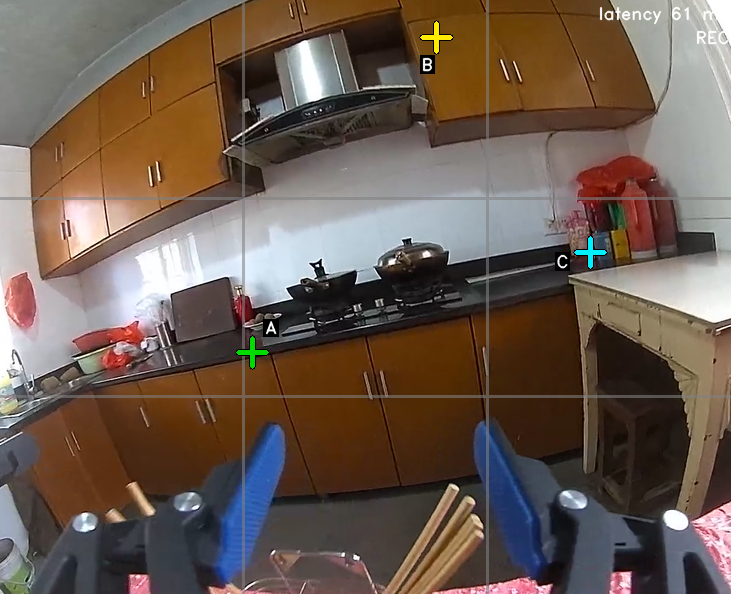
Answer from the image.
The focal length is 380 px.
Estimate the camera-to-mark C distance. Approx. 5.2 ft
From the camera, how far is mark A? Approx. 4.6 ft
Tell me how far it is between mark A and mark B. Approx. 5.0 ft
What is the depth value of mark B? Approx. 4.4 ft
